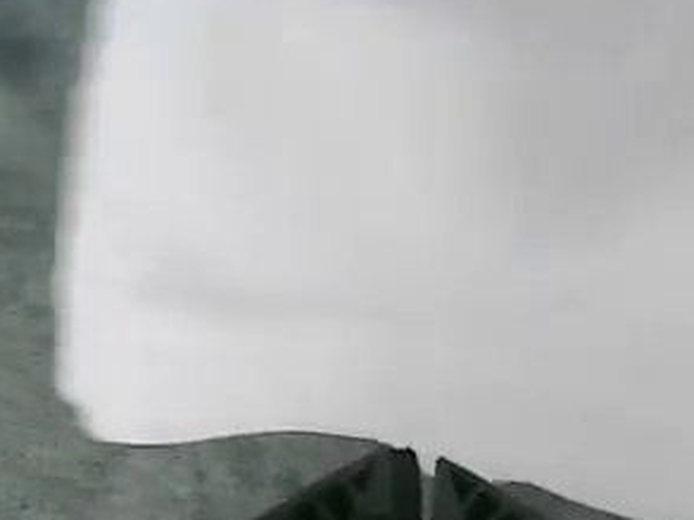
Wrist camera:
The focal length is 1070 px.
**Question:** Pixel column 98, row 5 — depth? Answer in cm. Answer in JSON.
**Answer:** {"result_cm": 15.9}

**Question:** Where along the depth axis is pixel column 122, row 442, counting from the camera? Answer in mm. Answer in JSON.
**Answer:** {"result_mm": 199}

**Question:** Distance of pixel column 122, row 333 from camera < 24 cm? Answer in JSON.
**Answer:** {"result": true}

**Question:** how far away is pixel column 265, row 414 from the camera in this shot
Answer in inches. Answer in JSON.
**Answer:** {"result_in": 7.4}

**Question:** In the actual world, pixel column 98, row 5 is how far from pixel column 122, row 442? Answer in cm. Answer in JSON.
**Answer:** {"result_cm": 7.9}

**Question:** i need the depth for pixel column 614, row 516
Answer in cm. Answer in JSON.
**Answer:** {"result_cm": 19.0}

